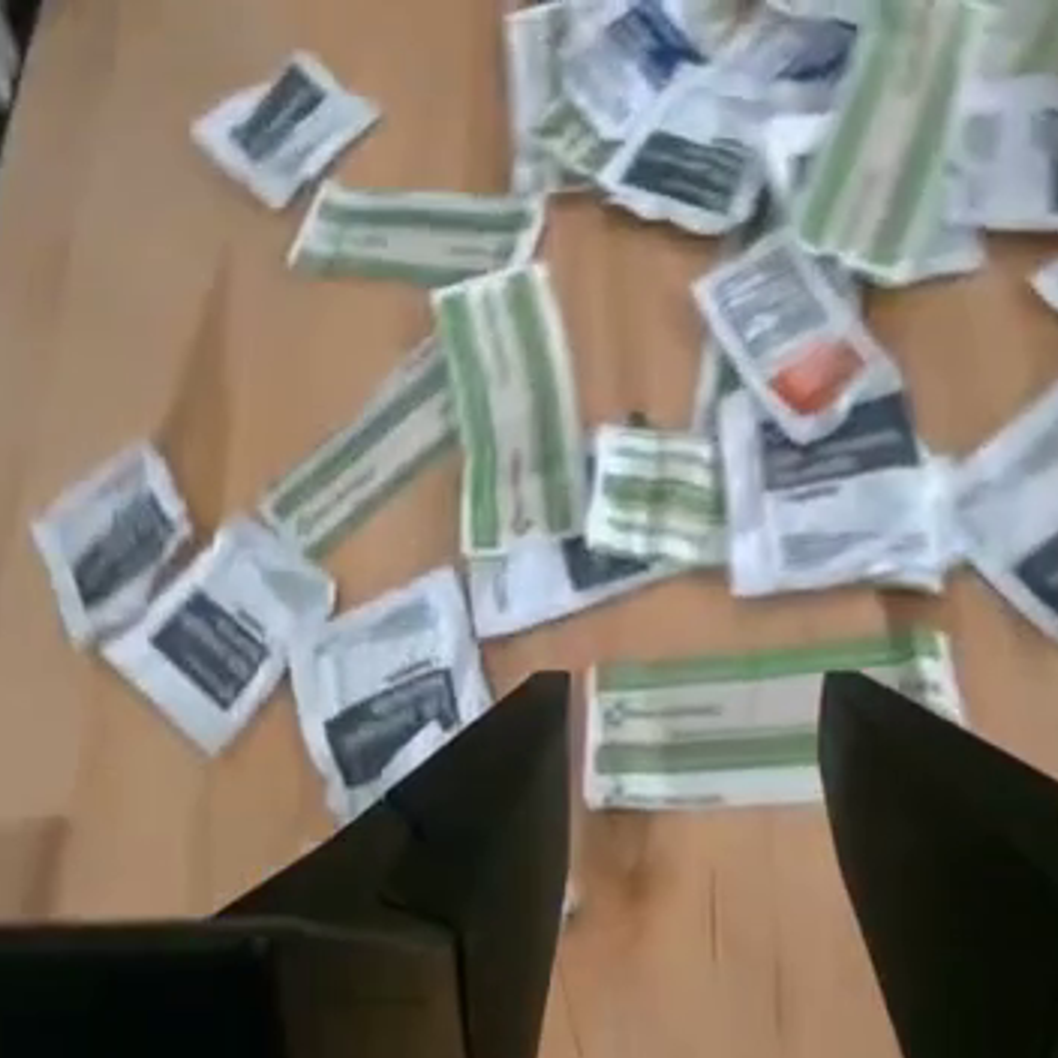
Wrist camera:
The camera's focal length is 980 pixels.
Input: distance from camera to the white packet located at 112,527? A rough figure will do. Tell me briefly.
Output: From the lens, the white packet located at 112,527 is about 30 cm away.
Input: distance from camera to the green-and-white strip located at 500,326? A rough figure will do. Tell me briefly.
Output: From the lens, the green-and-white strip located at 500,326 is about 28 cm away.
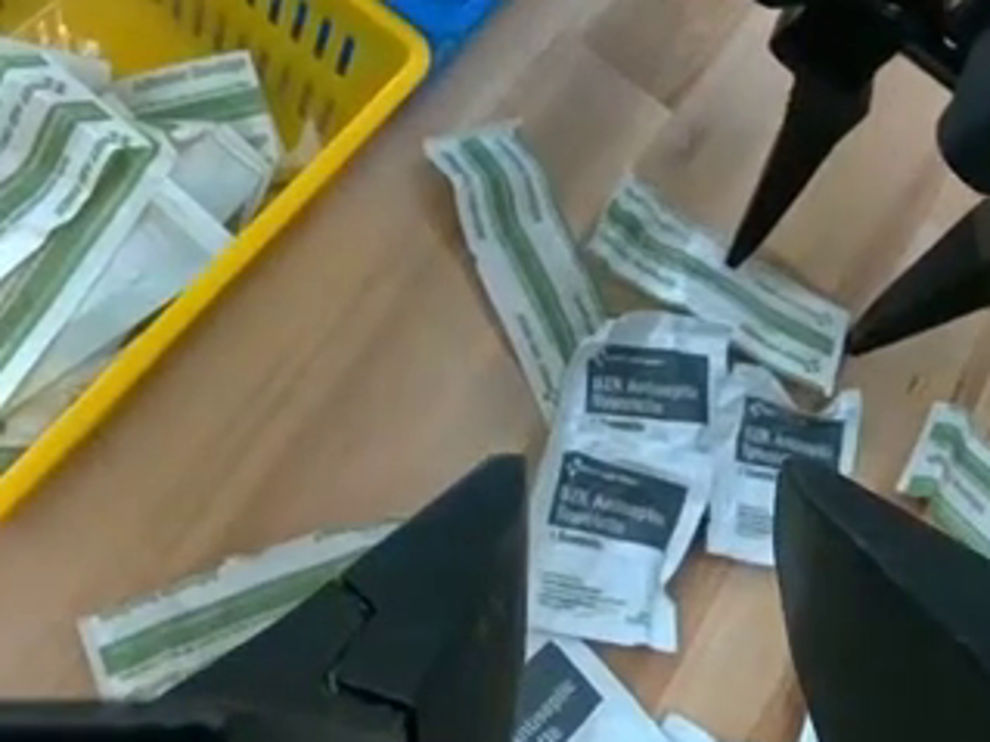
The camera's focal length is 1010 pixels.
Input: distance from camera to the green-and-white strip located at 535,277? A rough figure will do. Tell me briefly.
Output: From the lens, the green-and-white strip located at 535,277 is about 28 cm away.
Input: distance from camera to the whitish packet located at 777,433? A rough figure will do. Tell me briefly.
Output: From the lens, the whitish packet located at 777,433 is about 29 cm away.
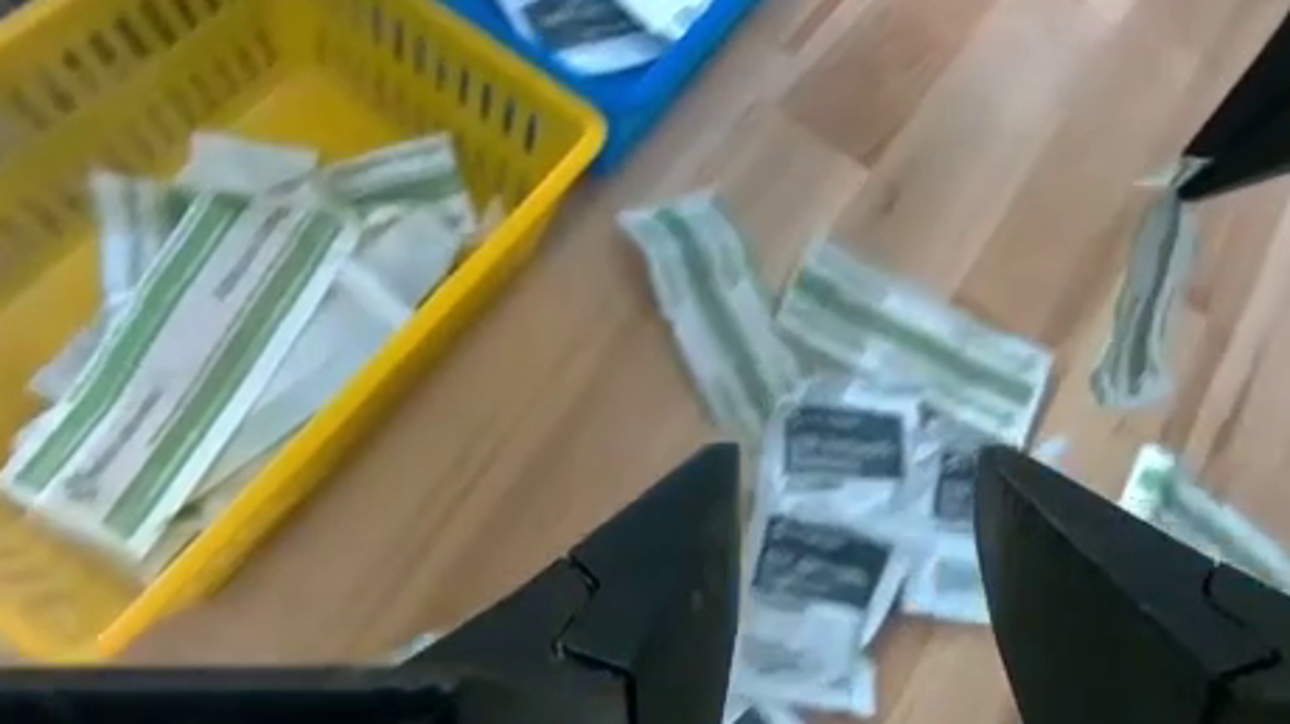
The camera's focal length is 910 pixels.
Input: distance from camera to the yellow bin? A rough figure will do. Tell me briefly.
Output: From the lens, the yellow bin is about 24 cm away.
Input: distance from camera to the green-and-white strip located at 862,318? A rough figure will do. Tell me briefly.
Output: From the lens, the green-and-white strip located at 862,318 is about 28 cm away.
